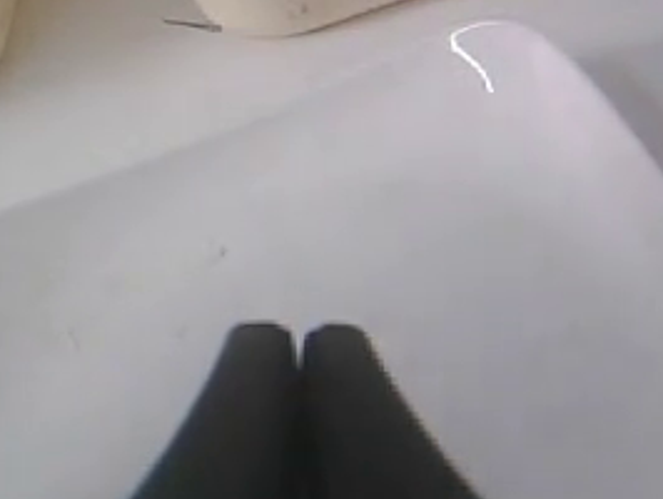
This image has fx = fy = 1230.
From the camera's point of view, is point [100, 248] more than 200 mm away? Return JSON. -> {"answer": true}
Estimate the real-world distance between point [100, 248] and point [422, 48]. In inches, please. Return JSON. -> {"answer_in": 4.9}
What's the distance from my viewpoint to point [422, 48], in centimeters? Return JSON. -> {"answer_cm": 40.2}
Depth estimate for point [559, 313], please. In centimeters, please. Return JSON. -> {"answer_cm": 33.1}
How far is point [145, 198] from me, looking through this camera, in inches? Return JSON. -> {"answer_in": 16.1}
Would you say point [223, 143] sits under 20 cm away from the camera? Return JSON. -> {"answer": false}
